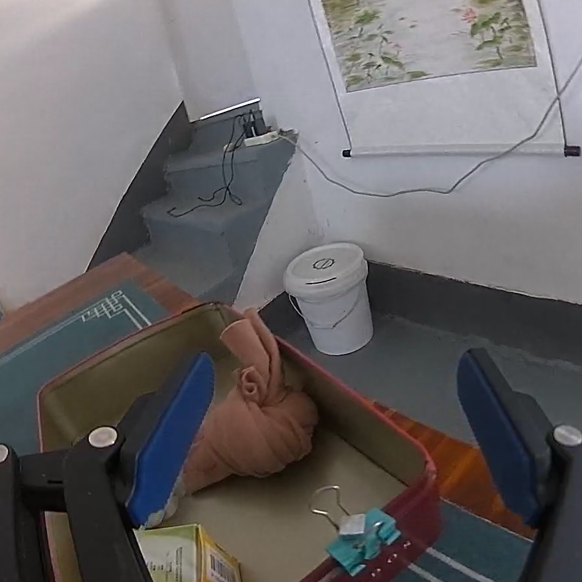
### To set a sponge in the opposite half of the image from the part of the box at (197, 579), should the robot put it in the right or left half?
right

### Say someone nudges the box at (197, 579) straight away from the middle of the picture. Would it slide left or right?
left

